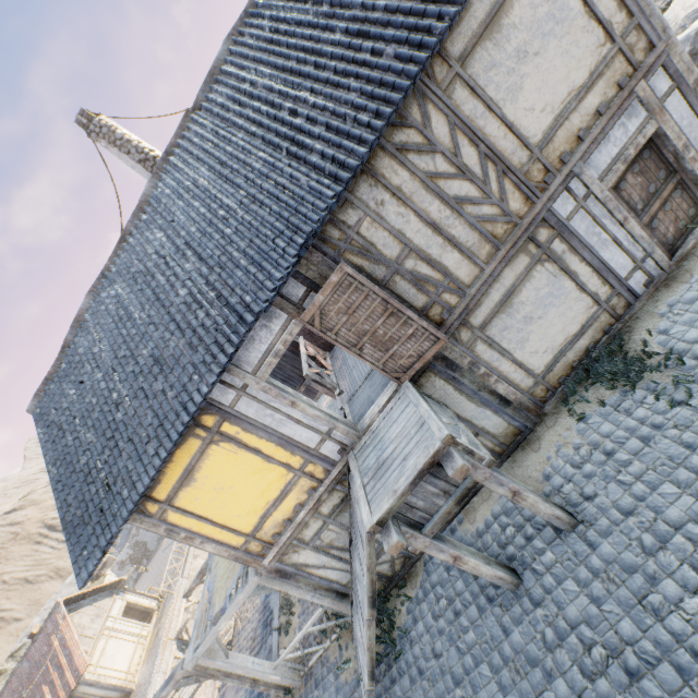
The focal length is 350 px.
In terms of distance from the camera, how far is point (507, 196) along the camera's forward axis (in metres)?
5.63

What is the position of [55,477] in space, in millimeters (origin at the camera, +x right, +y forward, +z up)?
(-6004, 7129, -2618)

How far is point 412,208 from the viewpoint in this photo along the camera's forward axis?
17.8ft

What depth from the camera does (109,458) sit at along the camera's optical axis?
622 centimetres

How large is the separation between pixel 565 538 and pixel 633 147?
6.43 metres

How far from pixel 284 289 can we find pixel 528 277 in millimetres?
4244

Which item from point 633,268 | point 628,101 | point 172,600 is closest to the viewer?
point 628,101

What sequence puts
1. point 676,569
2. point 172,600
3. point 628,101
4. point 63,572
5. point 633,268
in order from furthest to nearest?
point 63,572, point 172,600, point 633,268, point 628,101, point 676,569

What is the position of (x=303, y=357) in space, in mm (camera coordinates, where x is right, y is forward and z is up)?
(-1190, 9180, -215)

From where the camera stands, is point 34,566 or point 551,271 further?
point 34,566

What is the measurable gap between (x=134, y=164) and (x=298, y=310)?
317 inches

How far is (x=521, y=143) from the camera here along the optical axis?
213 inches

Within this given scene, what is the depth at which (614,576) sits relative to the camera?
4.89 m

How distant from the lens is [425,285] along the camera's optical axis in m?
5.89

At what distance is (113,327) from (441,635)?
8.65m

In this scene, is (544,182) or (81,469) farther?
(81,469)

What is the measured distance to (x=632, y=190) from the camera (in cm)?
598

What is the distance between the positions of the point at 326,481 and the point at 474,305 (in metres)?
4.32

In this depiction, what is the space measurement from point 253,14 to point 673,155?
25.8 ft

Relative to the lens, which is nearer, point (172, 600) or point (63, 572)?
point (172, 600)

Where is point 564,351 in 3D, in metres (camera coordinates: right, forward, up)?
(4.15, 6.73, -0.05)

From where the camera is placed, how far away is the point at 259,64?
242 inches

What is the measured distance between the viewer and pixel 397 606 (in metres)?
7.69
